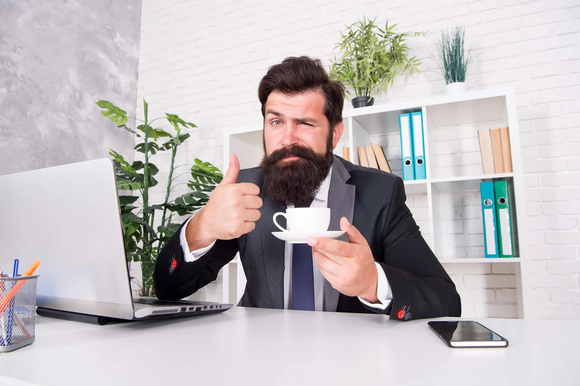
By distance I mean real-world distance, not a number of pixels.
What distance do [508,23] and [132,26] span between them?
3.00 m

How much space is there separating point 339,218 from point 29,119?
2.30 m

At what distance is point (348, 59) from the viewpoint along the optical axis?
2.41 m

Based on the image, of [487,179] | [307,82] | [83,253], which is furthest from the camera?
[487,179]

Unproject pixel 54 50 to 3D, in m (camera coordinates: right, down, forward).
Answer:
(-1.65, -1.00, 2.73)

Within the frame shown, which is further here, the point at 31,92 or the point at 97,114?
the point at 97,114

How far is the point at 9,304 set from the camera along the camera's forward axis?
64cm

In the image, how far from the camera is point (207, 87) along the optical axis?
10.6 feet

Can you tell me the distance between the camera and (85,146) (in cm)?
294

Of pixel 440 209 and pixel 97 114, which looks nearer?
pixel 440 209

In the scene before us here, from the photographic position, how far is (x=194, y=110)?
3.27 m

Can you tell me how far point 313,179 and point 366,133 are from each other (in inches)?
44.1

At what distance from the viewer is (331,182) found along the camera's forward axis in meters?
1.42

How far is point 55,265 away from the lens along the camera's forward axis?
32.6 inches

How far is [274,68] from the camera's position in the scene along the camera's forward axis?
1574 millimetres

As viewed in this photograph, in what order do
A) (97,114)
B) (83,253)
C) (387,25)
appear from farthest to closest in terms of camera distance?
1. (97,114)
2. (387,25)
3. (83,253)

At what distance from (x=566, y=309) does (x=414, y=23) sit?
1.87 metres

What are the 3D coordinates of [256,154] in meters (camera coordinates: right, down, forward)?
(-0.24, -0.27, 2.79)

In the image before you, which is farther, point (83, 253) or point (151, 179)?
point (151, 179)

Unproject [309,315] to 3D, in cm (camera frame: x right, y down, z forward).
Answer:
(4, 28, 90)

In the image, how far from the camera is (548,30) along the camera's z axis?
2197 millimetres

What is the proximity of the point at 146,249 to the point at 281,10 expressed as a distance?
203 centimetres

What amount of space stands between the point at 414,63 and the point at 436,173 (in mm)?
696
